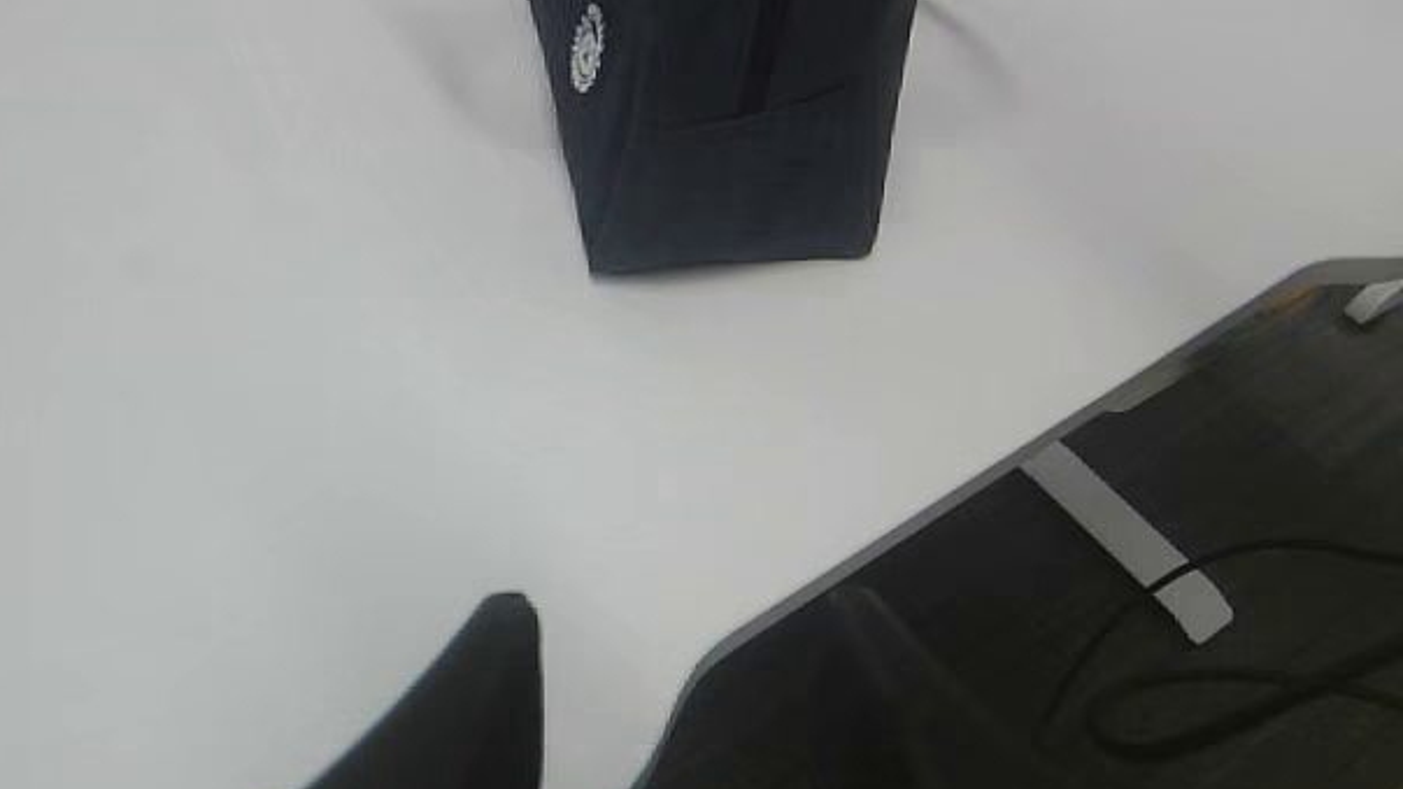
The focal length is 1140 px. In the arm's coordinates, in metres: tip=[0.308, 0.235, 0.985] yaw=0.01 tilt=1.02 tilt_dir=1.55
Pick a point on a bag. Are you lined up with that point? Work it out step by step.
Bag: pixel (743, 171)
Spot straight below the gripper: below the image
Offset right in the image ≈ 0.035 m
Offset up in the image ≈ 0.264 m
Image right, in the arm's axes = (cos(yaw), sin(yaw)) = (cos(0.01), sin(0.01)) = (1.000, 0.010)
Image up, in the arm's axes = (-sin(yaw), cos(yaw)) = (-0.010, 1.000)
Move = offset right * image right + offset up * image up = 0.035 * (1.000, 0.010) + 0.264 * (-0.010, 1.000) = (0.032, 0.264) m
Target = tip + move = (0.308, 0.235) + (0.032, 0.264) = (0.340, 0.499) m
Distance to move = sqrt(0.032^2 + 0.264^2) = 0.266 m
Lined up (within 0.02 m)? 0.266 >= 0.02, so no
